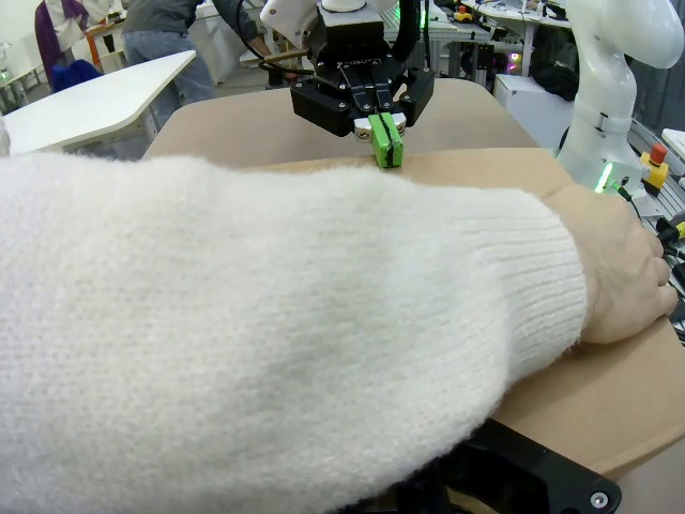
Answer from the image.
**Question:** Which has the larger distance to the camera, the point at (649, 295) or the point at (34, 135)? Tell me briefly.
**Answer:** It would be the point at (34, 135).

**Question:** Which one is closer up, the point at (511, 145) or the point at (658, 367)? Tell me briefly.
**Answer:** Pretty sure it's the point at (658, 367).

**Question:** State how much farther from the camera the point at (617, 35) is than the point at (559, 362). Tell me briefly.
**Answer:** The gap is 247 mm.

**Question:** What distance separates the point at (653, 169) from the camera? Tell me briefly.
**Answer:** 621 mm.

